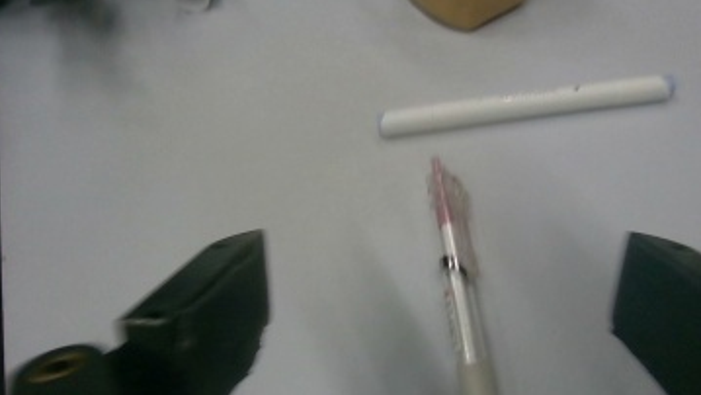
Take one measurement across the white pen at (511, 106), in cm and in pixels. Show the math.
True size ~ 14.2 cm
Edge pixels: (380, 125), (672, 85)
Apparent size = sqrt((672 - 380)**2 + (125 - 85)**2) = 295 px
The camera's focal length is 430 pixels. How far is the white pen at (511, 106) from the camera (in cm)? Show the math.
Distance from the camera = focal length * true size / apparent size = 430 * 14.2 / 295 = 20.7 cm
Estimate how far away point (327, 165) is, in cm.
21.4
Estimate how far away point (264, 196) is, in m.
0.208
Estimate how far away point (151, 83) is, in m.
0.264
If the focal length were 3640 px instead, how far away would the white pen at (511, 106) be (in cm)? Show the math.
Distance from the camera = focal length * true size / apparent size = 3640 * 14.2 / 295 = 175.2 cm
